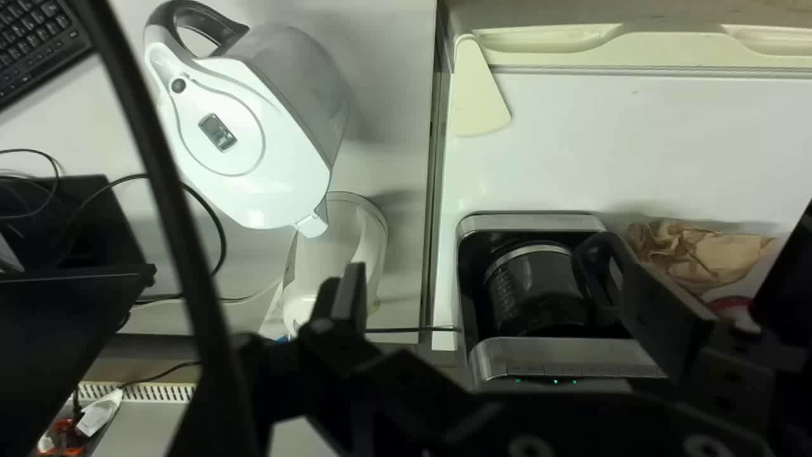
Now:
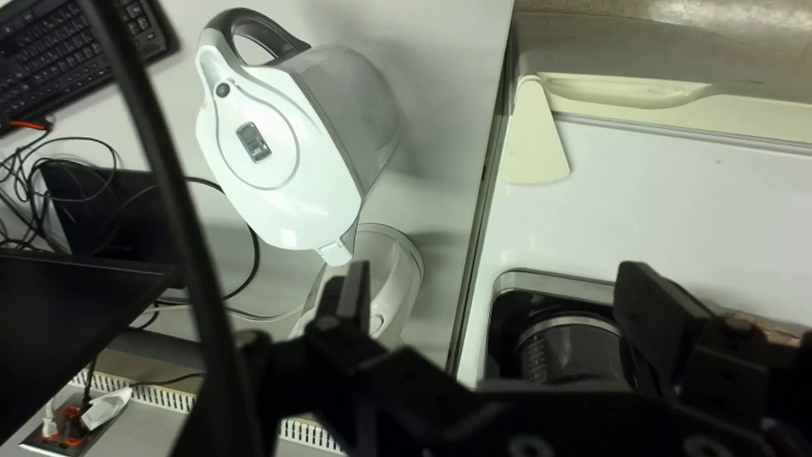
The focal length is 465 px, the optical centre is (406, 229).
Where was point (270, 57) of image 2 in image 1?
[214, 45]
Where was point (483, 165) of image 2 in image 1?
[429, 122]
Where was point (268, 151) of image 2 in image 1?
[233, 139]
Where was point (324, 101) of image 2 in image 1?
[279, 84]
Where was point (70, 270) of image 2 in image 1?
[39, 285]
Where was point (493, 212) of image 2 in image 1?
[447, 165]
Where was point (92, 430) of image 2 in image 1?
[90, 436]
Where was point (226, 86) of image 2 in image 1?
[181, 81]
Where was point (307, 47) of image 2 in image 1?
[245, 29]
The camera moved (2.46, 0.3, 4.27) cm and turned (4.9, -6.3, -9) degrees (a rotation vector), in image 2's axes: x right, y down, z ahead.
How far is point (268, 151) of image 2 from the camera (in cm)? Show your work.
Match in image 1: (233, 139)
Lens distortion: small
Corrected for the turn = (233, 139) rotated by (-4.9, 6.3, 9) degrees = (303, 161)
Parallax in x = 303 - 268 = 35 px
Pixels from centre = 303 - 406 = -103 px
Depth = (focal length * move right - pixels from centre * move ahead) / parallax = (465 * 2.46 - (-103) * 4.27) / 35 = (1143.9 - (-439.81)) / 35 = 1583.71 / 35 = 45.2 cm
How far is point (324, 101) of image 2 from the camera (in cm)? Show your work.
Match in image 1: (279, 84)
Lens distortion: small
Corrected for the turn = (279, 84) rotated by (-4.9, 6.3, 9) degrees = (355, 116)
Parallax in x = 355 - 324 = 31 px
Pixels from centre = 355 - 406 = -51 px
Depth = (focal length * move right - pixels from centre * move ahead) / parallax = (465 * 2.46 - (-51) * 4.27) / 31 = (1143.9 - (-217.77)) / 31 = 1361.67 / 31 = 43.9 cm
